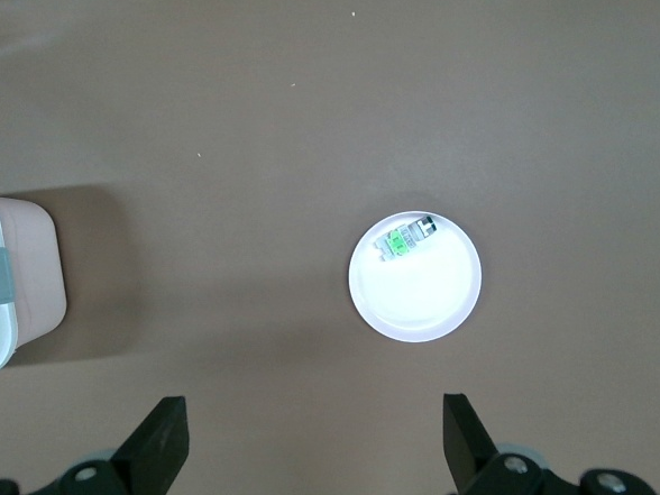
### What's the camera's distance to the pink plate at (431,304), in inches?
24.3 in

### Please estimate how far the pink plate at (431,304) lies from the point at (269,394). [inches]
10.7 in

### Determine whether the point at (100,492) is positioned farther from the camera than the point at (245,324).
no

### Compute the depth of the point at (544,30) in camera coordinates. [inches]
22.8 in

